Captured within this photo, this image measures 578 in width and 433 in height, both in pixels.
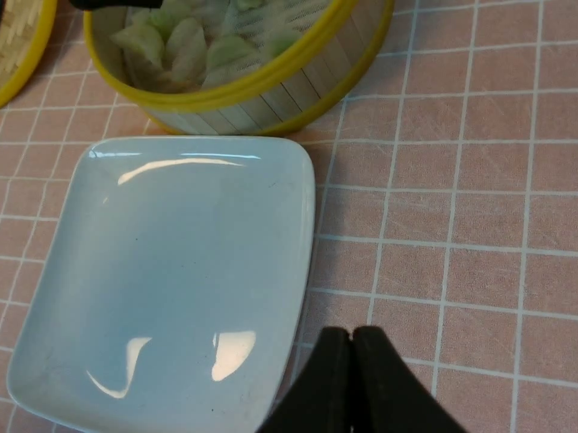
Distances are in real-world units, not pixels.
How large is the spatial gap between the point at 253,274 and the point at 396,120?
0.16 metres

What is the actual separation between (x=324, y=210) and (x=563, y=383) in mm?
197

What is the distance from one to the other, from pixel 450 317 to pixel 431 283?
26 millimetres

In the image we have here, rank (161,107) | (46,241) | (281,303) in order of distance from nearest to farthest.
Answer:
(281,303)
(161,107)
(46,241)

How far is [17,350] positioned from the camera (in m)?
0.46

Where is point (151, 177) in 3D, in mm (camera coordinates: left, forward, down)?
(118, 485, -33)

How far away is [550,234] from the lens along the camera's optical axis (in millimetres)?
337

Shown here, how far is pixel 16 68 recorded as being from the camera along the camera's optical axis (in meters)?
0.62

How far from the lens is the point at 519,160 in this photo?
36.3 centimetres

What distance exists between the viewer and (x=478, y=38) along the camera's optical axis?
1.341 ft

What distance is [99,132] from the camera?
21.52 inches

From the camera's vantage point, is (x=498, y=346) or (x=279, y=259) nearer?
(x=498, y=346)

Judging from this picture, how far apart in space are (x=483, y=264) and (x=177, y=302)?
234 mm

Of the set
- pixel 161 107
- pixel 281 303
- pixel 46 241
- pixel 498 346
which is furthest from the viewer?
pixel 46 241

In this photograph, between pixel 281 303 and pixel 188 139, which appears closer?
pixel 281 303

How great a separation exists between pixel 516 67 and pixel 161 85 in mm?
286

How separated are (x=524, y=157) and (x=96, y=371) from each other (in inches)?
14.20

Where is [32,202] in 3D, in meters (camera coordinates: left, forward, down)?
(0.248, 0.554, -0.013)

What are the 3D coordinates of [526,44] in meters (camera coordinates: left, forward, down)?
(-0.173, 0.391, -0.126)

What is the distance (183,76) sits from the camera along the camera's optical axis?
0.47 meters

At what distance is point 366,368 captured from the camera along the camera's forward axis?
0.09m

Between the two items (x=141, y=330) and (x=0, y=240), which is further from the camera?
(x=0, y=240)

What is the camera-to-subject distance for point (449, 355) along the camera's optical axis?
339 mm
